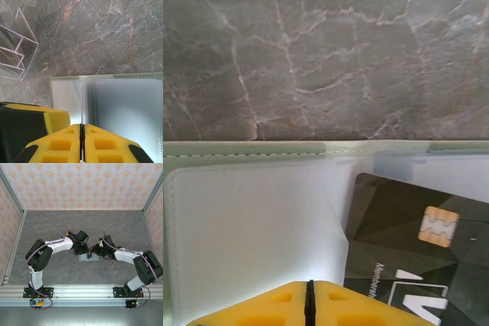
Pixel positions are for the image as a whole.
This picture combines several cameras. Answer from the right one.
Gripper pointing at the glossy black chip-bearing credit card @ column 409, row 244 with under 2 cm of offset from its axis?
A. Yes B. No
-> B
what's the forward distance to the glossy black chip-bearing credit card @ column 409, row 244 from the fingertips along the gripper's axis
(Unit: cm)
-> 0.9 cm
